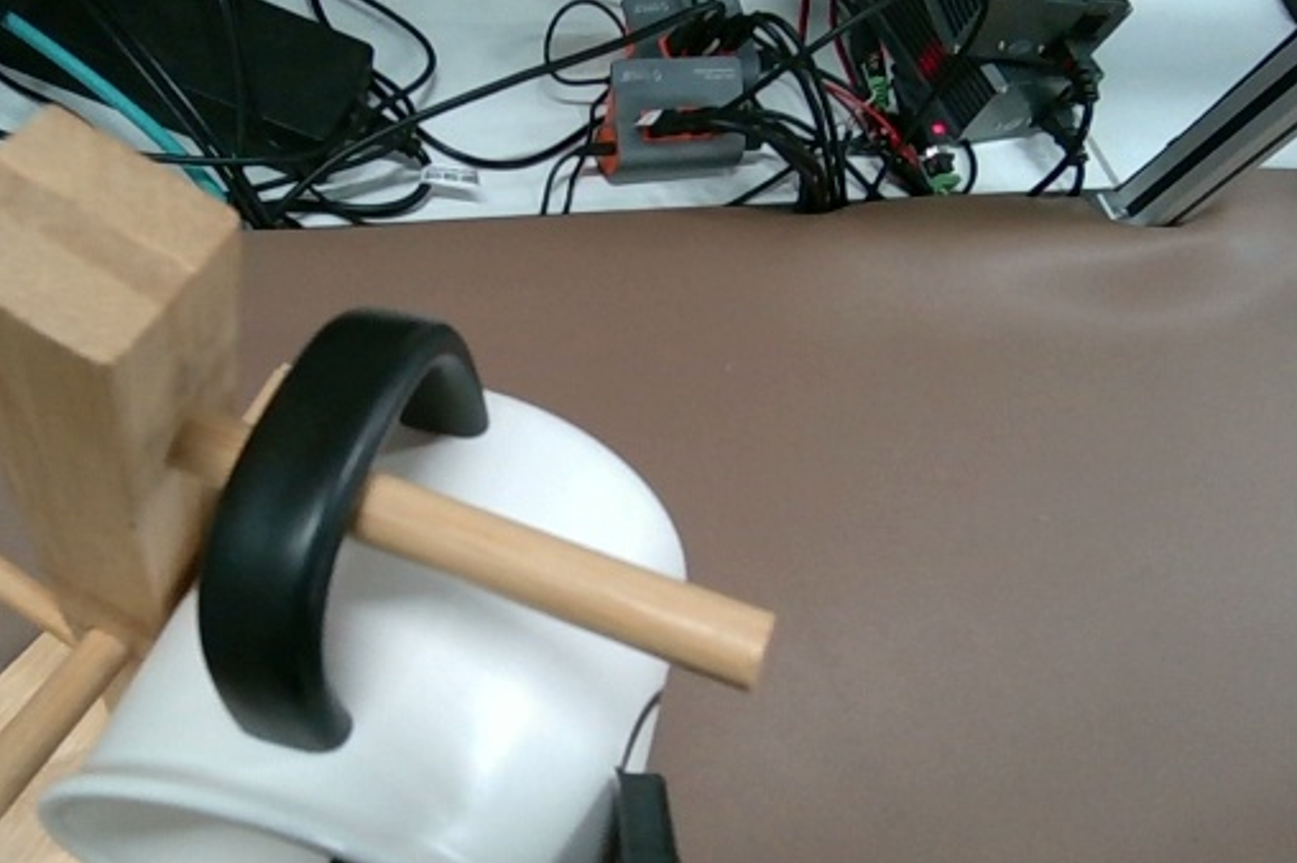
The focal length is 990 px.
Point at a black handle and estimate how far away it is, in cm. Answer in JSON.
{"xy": [379, 368], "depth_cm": 12.0}
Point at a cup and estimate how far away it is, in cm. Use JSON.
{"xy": [499, 713], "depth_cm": 14.0}
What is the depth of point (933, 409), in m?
0.602
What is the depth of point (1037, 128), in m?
0.760
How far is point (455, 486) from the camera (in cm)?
15.1
